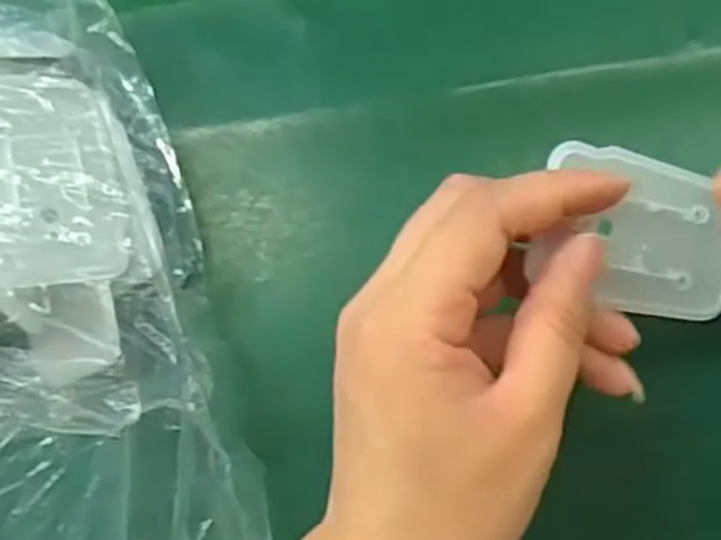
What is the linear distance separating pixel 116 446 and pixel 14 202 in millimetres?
90

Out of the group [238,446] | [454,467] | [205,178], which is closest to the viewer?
[454,467]

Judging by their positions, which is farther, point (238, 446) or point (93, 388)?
point (238, 446)

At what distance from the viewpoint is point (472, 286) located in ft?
0.654

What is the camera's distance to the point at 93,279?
27.0 cm

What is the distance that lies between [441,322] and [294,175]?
0.425 feet

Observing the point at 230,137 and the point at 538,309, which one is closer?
the point at 538,309

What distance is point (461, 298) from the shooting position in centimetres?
19.8

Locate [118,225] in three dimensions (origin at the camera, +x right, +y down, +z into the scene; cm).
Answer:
(-7.8, -1.4, 28.5)

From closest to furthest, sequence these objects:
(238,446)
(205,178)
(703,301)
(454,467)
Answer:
(454,467)
(703,301)
(238,446)
(205,178)

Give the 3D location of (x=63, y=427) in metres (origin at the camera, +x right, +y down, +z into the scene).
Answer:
(-0.081, 0.044, 0.246)

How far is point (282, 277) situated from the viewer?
0.301 meters

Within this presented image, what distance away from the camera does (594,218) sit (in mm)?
227

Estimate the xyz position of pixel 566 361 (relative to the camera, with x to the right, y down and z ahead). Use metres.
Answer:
(0.053, 0.024, 0.206)

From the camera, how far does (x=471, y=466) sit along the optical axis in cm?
19.5

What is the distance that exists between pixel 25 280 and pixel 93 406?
0.045 metres

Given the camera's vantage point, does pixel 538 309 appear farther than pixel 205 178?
No

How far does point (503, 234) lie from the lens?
0.203m

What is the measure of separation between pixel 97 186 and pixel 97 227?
0.049ft

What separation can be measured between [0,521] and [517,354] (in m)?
0.202

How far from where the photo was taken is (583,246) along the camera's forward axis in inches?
8.48

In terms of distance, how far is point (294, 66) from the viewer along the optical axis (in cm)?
31.4

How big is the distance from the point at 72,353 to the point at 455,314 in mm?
119
